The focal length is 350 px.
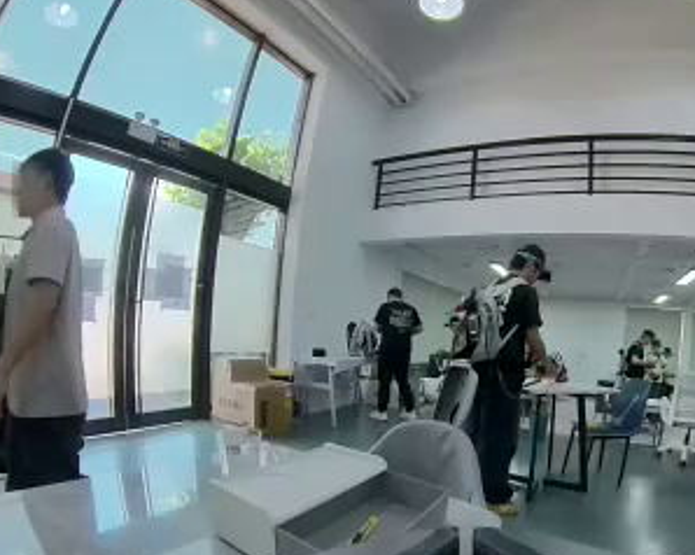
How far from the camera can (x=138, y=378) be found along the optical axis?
3052mm

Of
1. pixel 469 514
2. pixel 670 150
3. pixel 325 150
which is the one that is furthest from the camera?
pixel 325 150

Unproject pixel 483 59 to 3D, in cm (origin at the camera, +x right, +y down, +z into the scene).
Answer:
(170.2, -319.1, 458.5)

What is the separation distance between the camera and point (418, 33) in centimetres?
491.1

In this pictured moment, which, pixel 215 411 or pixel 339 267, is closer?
pixel 215 411

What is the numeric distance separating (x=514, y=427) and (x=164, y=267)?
3240mm

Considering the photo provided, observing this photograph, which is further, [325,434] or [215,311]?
[215,311]

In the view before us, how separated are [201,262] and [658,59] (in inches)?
226.99

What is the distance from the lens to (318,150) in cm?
447.1

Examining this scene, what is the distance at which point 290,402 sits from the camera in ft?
10.883

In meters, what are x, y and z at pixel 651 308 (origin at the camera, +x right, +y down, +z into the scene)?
(5.434, 0.316, 4.870)

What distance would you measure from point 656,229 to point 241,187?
443.3 centimetres

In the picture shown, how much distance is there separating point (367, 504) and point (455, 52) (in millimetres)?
5935

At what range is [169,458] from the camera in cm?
238.1

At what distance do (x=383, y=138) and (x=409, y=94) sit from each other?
764 mm

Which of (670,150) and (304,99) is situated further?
(304,99)

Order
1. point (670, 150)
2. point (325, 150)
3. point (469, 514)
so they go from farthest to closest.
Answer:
point (325, 150) → point (670, 150) → point (469, 514)

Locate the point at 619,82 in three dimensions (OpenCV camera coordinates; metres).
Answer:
(3.075, -2.649, 3.418)

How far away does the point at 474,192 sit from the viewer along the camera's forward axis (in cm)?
424.8

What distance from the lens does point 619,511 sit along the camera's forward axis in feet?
4.400

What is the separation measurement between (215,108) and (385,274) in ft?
10.227

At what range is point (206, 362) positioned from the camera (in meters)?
3.526

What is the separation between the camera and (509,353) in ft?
5.602
